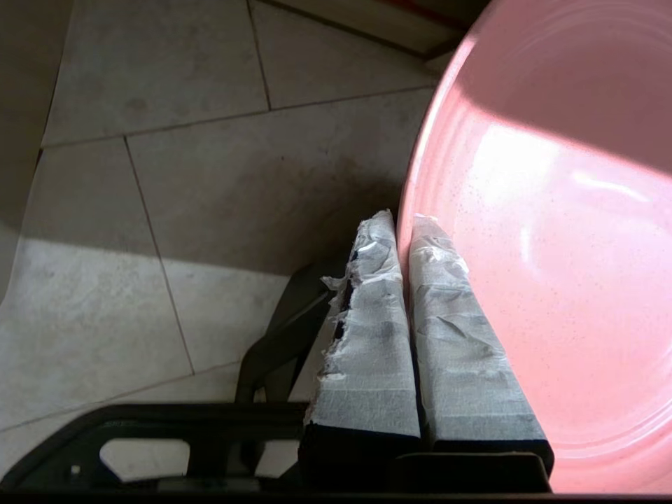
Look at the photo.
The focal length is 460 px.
The pink dish near column 613, row 245 has a depth from the camera of 6.6 in.
The Euclidean distance from the surface at column 423, row 40 to the pink dish near column 613, row 245 measures 18.9 in.
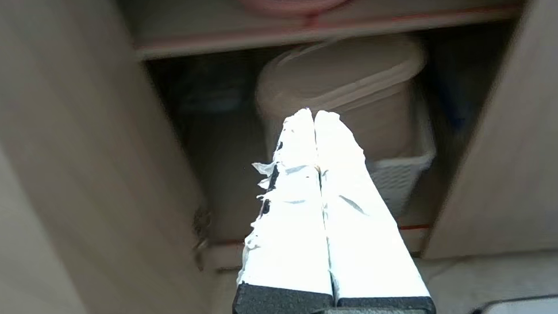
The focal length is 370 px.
The surface at column 48, row 73 has a depth from the camera of 11.6 in.
The Euclidean distance from the surface at column 485, row 11 to the surface at column 142, row 300 measures 20.8 in.
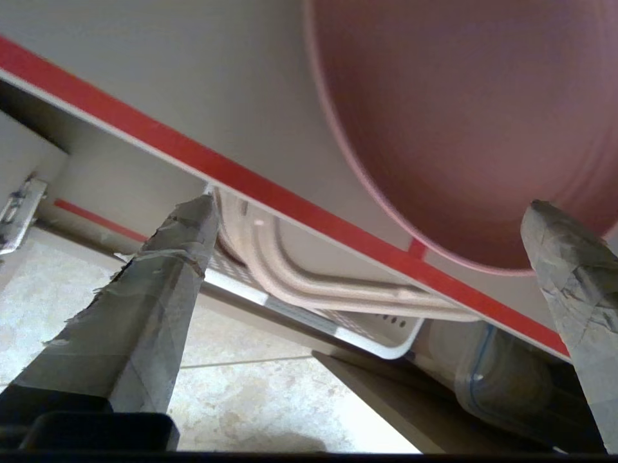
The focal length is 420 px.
The surface at column 33, row 206 has a depth from the camera of 16.2 in.
The Euclidean distance from the dish near column 490, row 122 to the surface at column 460, row 290 measures 3.3 in.
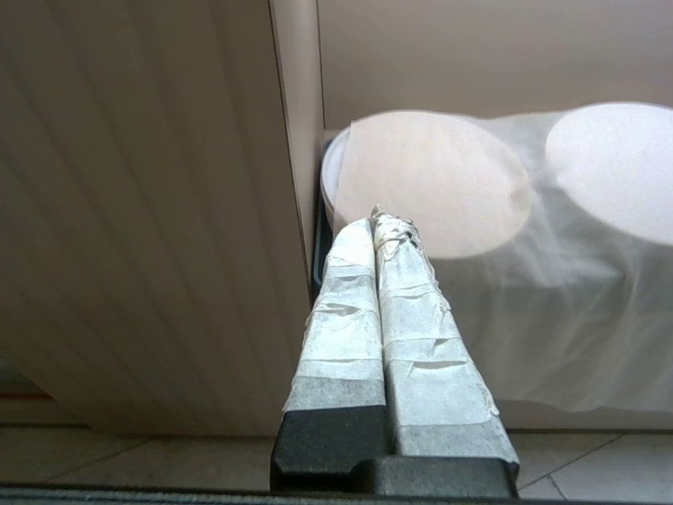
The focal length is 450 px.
The closed fluted door near column 97, row 210 has a depth from the camera of 14.1 in.
The Euclidean distance from the surface at column 563, row 271 to the closed fluted door near column 97, row 210 measures 17.3 in.
